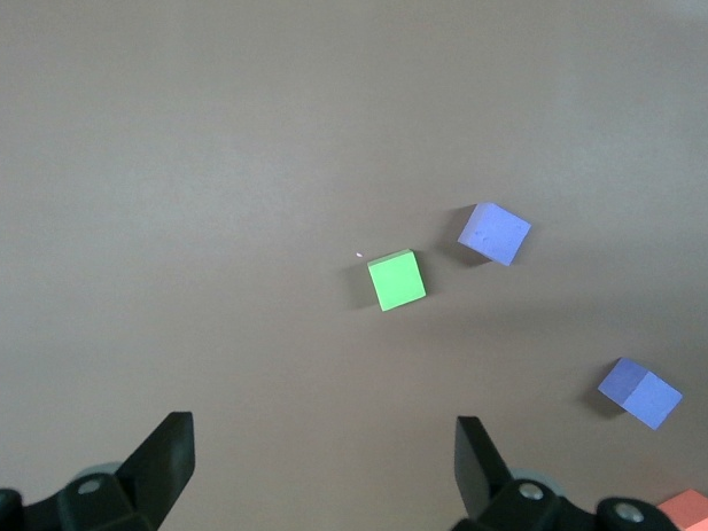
Distance of the point at <254, 479> from the lens? Use millimetres. Roughly is fine. Number only.
=> 650
The green block is how far from the camera? Use millimetres. Roughly is fine. Number only. (Use "N/A" if it's out of view.)
=> 562
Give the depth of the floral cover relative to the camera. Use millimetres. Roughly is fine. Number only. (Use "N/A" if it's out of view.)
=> N/A
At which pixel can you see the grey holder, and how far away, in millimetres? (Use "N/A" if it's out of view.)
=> N/A
